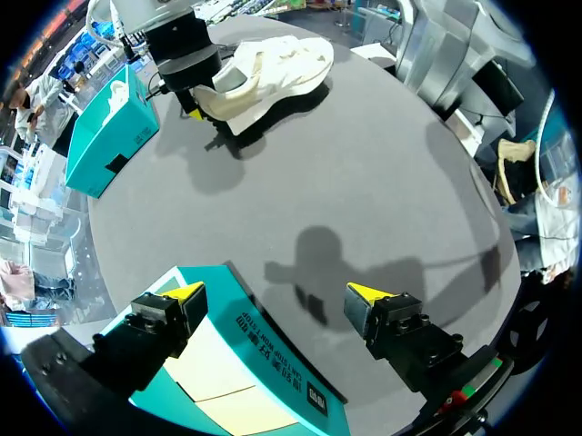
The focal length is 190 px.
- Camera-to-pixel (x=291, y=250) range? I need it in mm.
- About 305 millimetres
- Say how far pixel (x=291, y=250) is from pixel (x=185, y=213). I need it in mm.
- About 213 millimetres
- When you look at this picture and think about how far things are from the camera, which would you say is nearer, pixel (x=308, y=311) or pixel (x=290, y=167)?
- Pixel (x=308, y=311)
